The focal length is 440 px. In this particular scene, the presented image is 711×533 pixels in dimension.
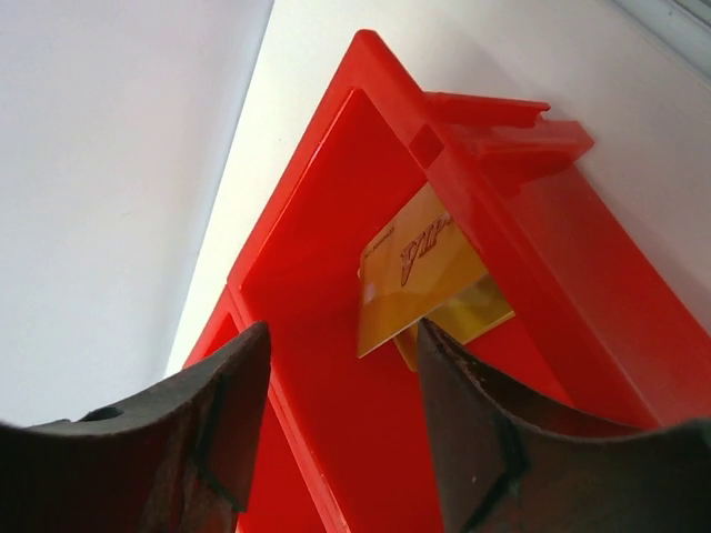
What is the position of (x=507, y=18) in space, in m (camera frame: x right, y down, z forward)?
(0.053, -0.087, 0.149)

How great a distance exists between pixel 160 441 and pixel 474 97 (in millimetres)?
101

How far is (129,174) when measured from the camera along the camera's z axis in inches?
13.52

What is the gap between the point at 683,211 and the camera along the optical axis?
0.12 m

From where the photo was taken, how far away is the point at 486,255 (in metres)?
0.09

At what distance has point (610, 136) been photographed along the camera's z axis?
0.431 feet

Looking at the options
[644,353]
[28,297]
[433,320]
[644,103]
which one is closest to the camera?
[644,353]

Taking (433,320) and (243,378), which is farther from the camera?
(433,320)

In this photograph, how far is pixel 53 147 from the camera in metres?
0.29

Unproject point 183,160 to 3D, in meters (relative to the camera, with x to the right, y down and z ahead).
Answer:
(-0.142, -0.091, 0.359)

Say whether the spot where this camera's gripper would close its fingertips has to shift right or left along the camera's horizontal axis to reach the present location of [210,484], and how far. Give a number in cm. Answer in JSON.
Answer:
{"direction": "left", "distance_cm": 2.4}

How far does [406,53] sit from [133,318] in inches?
17.90

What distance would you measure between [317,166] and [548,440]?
0.10 metres

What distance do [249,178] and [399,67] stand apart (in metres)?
0.25

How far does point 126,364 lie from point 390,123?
0.61 m

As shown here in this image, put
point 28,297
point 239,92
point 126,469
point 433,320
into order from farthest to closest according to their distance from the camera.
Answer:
point 28,297
point 239,92
point 433,320
point 126,469

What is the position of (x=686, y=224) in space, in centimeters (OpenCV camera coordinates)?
(9.3, -1.3, 12.1)

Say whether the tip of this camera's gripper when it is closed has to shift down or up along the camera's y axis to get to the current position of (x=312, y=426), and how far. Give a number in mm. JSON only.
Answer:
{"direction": "down", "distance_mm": 38}

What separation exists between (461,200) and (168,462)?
0.228 ft

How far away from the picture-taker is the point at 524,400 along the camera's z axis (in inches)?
3.28

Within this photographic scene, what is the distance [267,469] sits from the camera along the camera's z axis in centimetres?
25.5

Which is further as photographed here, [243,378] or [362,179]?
[362,179]

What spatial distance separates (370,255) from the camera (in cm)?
18.5

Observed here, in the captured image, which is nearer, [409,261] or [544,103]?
[544,103]

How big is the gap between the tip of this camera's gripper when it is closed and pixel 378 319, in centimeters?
3.0

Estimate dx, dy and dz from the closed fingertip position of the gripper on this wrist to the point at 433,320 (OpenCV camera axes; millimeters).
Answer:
(35, 0, 23)

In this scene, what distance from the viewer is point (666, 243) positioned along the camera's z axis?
0.412 feet
